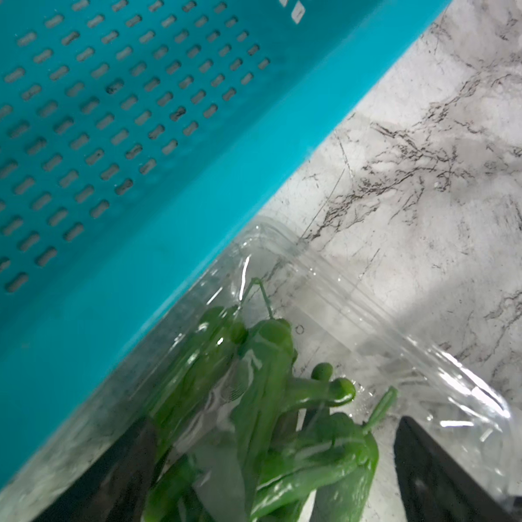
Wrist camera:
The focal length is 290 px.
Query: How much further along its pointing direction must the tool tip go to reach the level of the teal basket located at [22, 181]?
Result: 0.063m
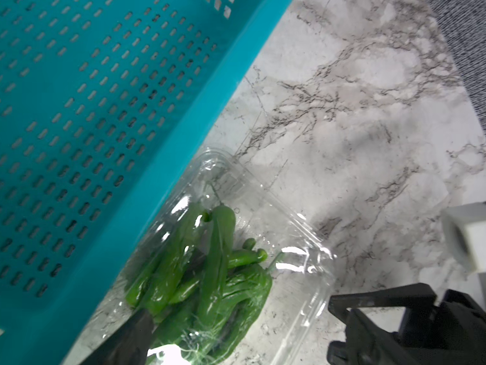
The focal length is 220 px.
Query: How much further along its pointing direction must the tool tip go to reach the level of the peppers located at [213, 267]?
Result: 0.048m
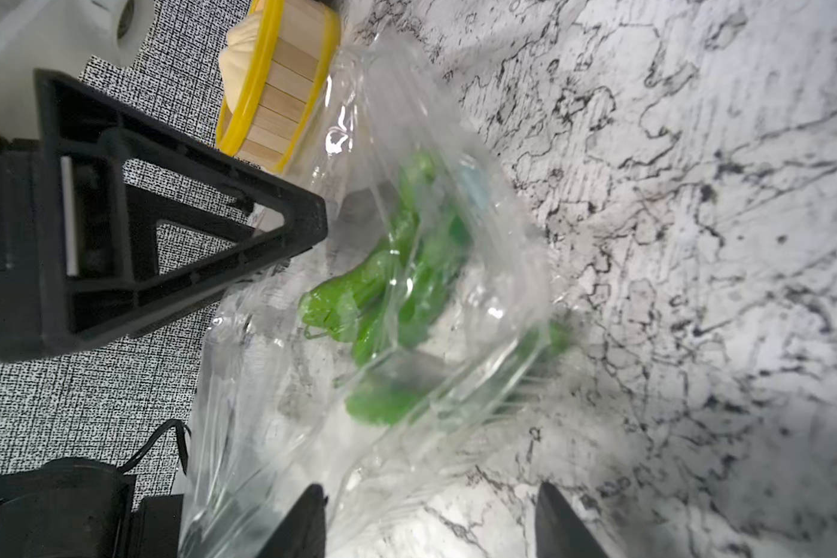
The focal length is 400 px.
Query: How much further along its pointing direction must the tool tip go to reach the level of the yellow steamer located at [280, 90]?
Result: 0.323m
